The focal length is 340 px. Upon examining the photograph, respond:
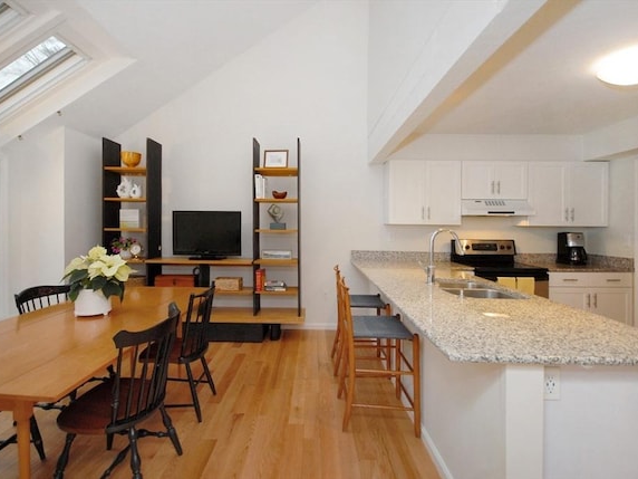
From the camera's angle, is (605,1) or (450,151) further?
(450,151)

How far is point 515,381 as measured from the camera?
1.27m

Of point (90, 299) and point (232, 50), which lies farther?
point (232, 50)

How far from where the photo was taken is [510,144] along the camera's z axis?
407cm

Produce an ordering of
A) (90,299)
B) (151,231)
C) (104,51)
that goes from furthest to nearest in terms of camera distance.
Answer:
(151,231) → (104,51) → (90,299)

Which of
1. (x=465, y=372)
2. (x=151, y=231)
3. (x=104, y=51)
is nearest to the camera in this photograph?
(x=465, y=372)

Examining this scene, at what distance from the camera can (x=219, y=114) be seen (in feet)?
14.1

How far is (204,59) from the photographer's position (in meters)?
3.95

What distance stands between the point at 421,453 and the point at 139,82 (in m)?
4.13

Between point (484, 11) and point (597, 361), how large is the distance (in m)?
1.37

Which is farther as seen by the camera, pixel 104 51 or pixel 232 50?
pixel 232 50

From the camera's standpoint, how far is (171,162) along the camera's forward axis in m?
4.29

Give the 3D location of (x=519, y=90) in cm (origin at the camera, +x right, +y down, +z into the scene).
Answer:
(156, -116, 275)

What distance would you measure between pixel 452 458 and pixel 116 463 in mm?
1651

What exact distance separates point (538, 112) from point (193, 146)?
377 cm

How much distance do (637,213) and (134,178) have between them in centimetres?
567

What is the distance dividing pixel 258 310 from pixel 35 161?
2.83m

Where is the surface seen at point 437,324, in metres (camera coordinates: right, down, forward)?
(0.53, 0.38, 1.55)

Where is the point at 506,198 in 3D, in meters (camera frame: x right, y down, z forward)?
(2.13, -0.47, 3.99)

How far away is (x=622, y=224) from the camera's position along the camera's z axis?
12.6 ft

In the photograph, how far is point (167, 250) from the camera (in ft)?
14.1

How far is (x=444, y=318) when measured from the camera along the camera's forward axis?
1651 mm

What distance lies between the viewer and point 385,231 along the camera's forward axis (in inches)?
170
